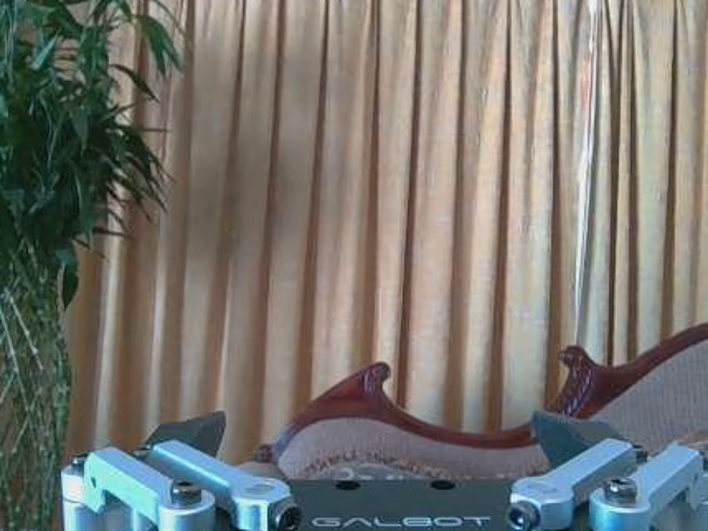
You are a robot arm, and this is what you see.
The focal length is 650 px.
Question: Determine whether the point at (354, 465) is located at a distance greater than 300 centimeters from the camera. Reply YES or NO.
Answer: NO

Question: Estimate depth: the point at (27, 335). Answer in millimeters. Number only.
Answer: 1761

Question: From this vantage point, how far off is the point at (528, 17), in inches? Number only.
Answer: 97.6

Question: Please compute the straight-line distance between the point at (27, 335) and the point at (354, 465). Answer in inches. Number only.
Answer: 37.7

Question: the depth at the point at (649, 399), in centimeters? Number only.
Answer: 181.1

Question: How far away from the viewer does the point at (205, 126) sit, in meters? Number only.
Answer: 2.523

